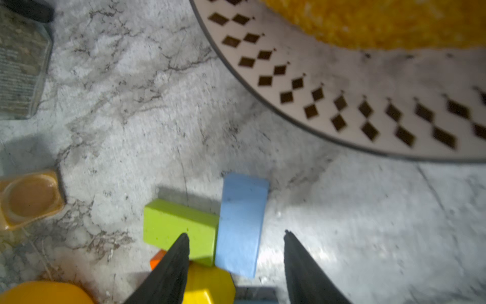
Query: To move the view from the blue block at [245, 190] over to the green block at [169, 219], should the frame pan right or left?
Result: left
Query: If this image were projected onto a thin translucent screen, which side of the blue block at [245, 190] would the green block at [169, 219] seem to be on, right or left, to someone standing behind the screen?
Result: right
